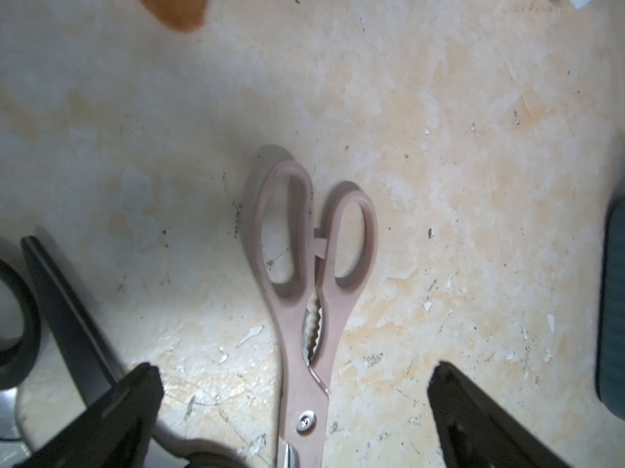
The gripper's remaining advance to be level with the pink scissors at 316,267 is 2.5 inches.
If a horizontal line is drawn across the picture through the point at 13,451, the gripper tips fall above it.
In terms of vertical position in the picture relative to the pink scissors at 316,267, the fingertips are further down.
